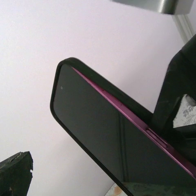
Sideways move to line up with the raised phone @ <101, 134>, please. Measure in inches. 0.4 inches to the left, roughly.
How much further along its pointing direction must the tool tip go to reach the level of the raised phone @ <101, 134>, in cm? Approx. 4.7 centimeters.
